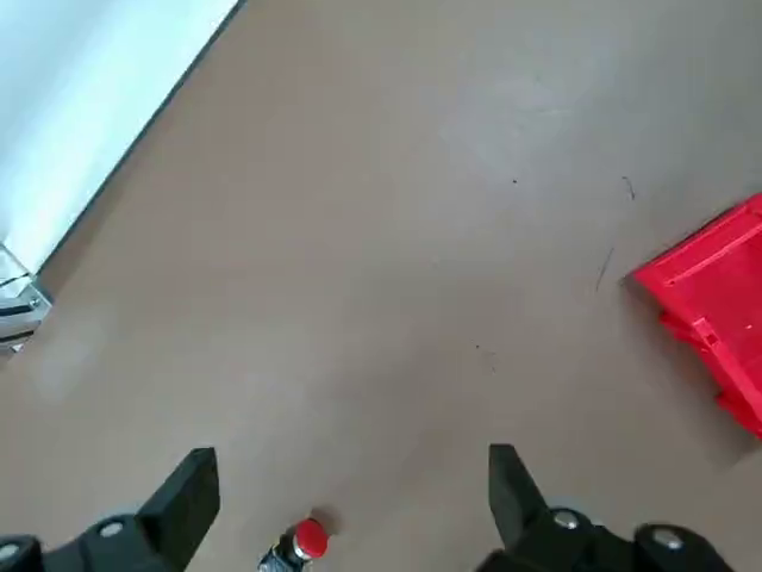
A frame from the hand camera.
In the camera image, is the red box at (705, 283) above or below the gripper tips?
above
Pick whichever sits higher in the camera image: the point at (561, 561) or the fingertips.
the fingertips
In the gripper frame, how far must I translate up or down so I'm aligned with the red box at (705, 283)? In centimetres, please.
up: 3.3 centimeters
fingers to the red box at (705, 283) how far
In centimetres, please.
around 35.8 centimeters
